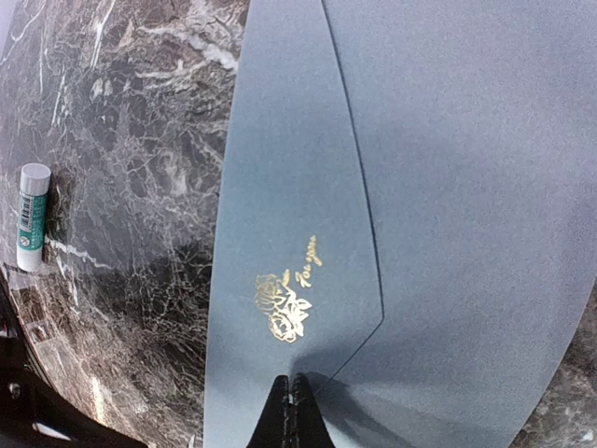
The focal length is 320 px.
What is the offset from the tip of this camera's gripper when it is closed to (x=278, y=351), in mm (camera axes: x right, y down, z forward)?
(-4, -11, 4)

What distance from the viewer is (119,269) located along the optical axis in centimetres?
14.4

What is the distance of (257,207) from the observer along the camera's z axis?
0.10m

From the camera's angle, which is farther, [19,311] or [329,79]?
[19,311]

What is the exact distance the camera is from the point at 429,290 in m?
0.07

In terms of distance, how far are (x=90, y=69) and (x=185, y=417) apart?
7.87 inches

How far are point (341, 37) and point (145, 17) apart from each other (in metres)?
0.10

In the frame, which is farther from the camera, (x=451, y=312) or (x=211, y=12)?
(x=211, y=12)

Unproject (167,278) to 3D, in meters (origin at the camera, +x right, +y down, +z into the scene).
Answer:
(-0.050, 0.022, 0.124)

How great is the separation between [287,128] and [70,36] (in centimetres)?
21.0

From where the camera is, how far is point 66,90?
0.550ft

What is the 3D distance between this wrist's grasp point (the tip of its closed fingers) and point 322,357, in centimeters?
1.6

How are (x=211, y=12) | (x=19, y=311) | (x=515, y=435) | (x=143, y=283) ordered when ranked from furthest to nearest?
(x=19, y=311) → (x=143, y=283) → (x=211, y=12) → (x=515, y=435)

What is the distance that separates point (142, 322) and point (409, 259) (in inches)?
4.95

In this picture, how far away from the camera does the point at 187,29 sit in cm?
10.6

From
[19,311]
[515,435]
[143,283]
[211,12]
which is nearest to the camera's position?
[515,435]

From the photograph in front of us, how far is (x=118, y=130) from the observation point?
0.439 ft

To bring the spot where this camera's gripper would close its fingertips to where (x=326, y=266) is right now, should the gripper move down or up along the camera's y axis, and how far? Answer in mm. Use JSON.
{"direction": "up", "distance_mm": 41}

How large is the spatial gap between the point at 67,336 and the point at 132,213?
0.17 meters

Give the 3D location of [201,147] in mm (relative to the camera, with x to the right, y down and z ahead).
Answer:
(-31, -27, 107)

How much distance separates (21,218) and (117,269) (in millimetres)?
122

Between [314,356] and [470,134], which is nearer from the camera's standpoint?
[470,134]

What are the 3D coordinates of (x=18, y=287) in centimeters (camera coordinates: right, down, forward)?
(-34.6, 7.9, 30.0)

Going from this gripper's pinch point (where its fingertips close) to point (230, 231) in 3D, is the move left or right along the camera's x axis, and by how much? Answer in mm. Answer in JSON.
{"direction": "left", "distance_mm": 19}

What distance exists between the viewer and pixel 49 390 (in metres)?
0.10

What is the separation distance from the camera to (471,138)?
6.3 centimetres

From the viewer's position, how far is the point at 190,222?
0.11m
